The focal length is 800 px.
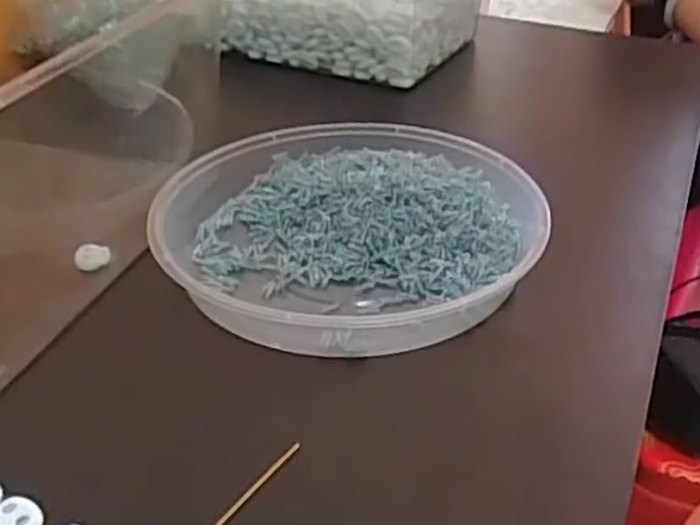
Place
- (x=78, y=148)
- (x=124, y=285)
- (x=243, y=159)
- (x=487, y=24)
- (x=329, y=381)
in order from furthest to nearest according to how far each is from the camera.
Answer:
1. (x=487, y=24)
2. (x=78, y=148)
3. (x=243, y=159)
4. (x=124, y=285)
5. (x=329, y=381)

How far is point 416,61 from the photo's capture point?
0.72m

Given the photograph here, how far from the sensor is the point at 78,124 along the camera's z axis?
2.224 ft

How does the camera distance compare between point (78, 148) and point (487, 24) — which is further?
point (487, 24)

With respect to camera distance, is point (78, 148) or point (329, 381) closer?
point (329, 381)

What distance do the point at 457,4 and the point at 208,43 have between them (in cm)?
24.1

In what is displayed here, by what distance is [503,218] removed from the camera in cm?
51.4

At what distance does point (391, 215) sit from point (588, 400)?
17.4 cm

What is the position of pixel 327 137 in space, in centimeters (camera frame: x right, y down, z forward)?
(-1.5, -9.1, 59.0)

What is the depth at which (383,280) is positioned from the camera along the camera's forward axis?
481 mm

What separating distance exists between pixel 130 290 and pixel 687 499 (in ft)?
1.83

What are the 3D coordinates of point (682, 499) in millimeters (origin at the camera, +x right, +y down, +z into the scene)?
(319, 228, 730)

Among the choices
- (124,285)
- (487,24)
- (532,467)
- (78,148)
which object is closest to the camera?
(532,467)

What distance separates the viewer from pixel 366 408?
1.304 feet

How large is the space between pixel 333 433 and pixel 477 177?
23.3cm

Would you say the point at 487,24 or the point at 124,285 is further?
the point at 487,24

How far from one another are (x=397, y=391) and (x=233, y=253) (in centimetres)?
15.9

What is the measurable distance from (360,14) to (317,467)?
463 mm

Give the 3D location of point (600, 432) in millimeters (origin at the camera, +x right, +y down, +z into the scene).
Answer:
(123, 84, 378)

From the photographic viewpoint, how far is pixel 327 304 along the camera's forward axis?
469 millimetres

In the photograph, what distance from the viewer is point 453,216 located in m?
0.51

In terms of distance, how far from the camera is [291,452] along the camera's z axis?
1.236ft

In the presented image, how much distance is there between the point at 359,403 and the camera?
400 millimetres
